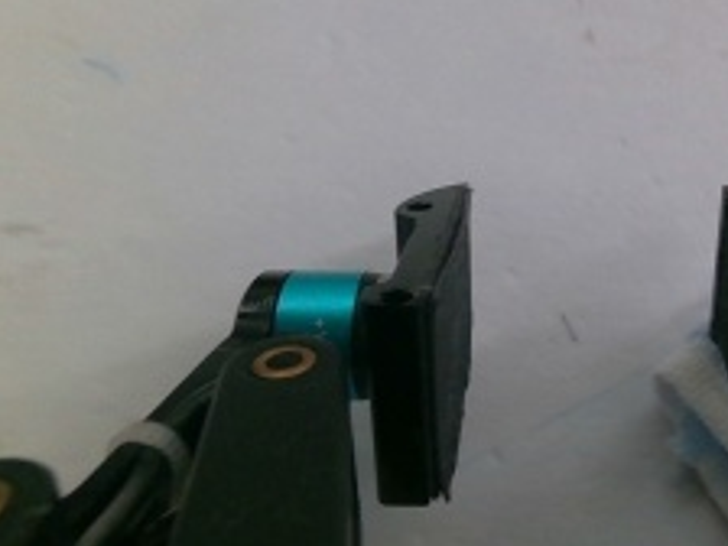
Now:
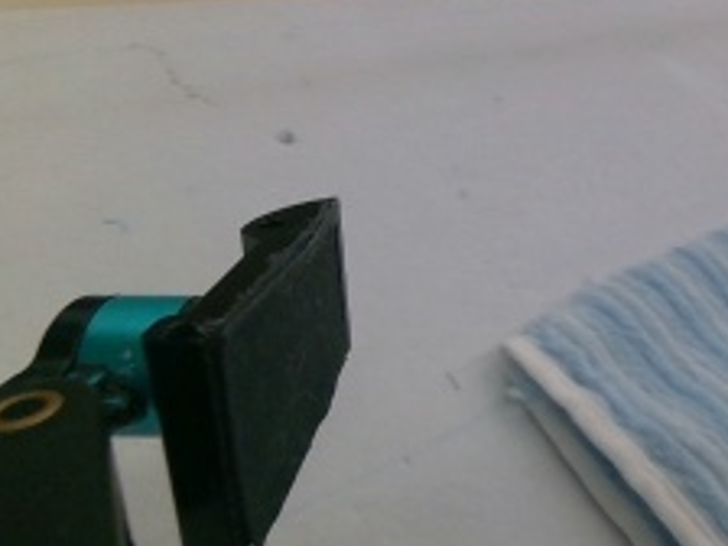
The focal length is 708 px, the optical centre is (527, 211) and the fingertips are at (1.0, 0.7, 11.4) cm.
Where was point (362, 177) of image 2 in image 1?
[448, 7]
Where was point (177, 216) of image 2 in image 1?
[189, 58]
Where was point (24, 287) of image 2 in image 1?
out of view
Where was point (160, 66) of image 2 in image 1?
out of view
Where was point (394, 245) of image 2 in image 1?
[492, 110]
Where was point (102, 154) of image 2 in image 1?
out of view
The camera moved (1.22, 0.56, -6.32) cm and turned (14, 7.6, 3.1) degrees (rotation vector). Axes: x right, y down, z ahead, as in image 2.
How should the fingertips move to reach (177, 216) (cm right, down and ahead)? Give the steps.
Match in image 1: (189, 58)
Lens distortion: small
Corrected for the turn = (189, 58) rotated by (-14, -7.6, -3.1) degrees = (70, 251)
Parallax in x = 70 − 177 = -107 px
Pixels from centre = 70 − 527 = -457 px
Depth = (focal length × move right − pixels from centre × move ahead) ÷ parallax = (708 × 1.22 − (-457) × (-6.32)) ÷ (-107) = (863.76 − 2888.24) ÷ (-107) = -2024.48 ÷ (-107) = 18.9 cm
Right of the camera = (x − centre x) × depth ÷ focal length = (177 − 527) × 18.9 ÷ 708 = -9.3 cm
Down from the camera = (y − centre y) × depth ÷ focal length = (216 − 211) × 18.9 ÷ 708 = 0.1 cm
From the fingertips = (right, down, depth) − fingertips = (-9.3, 0.1, 18.9) − (1.0, 0.7, 11.4) = (-10.3, -0.6, 7.5) cm
Would closing now pinch that exact spot? no
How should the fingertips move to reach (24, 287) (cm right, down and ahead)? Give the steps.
Match in image 1: out of view, so can't triangulate
Estimated depth ≈ 16.1 cm
Right of the camera ≈ -11.6 cm
Down from the camera ≈ 1.7 cm
From the fingertips = (right, down, depth) − fingertips = (-11.6, 1.7, 16.1) − (1.0, 0.7, 11.4) = (-12.6, 1.0, 4.7) cm
Would closing now pinch that exact spot? no
